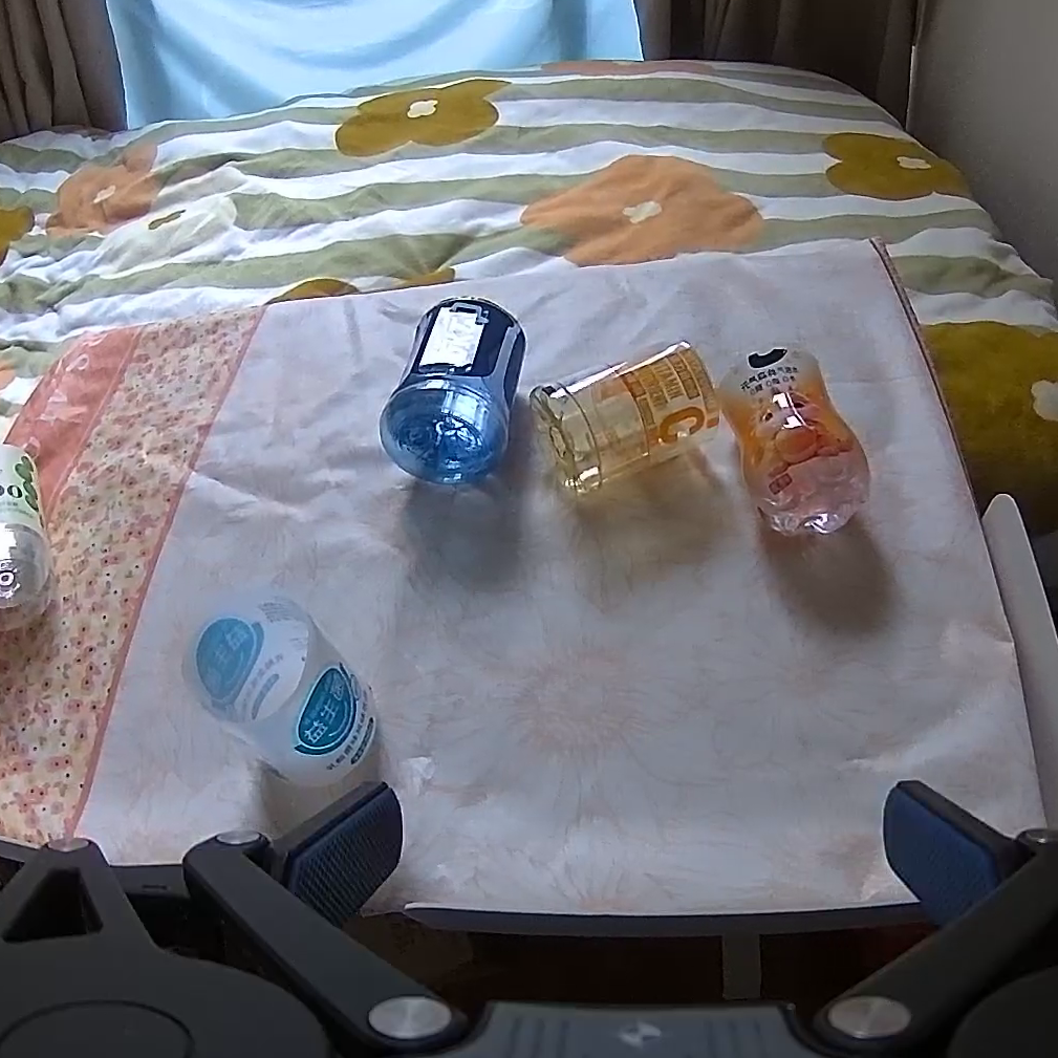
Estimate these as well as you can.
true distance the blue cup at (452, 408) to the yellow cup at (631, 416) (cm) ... 8.6
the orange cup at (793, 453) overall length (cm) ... 9.6
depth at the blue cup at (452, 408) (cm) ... 36.0
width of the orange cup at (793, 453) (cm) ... 5.2
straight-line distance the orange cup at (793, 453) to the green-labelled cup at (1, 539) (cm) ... 41.6
